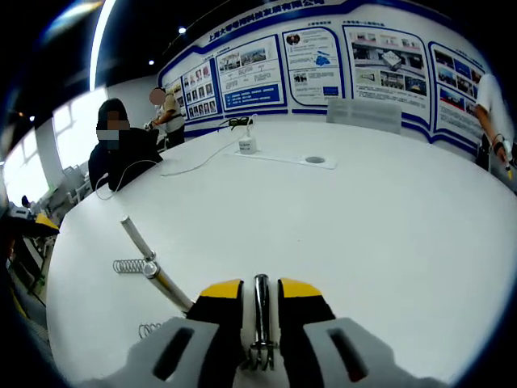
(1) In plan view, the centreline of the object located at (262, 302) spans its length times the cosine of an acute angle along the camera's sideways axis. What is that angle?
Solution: roughly 89 degrees
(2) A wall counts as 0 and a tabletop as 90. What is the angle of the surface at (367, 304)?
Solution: roughly 90 degrees
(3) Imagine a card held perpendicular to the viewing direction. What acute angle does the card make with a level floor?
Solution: roughly 60 degrees
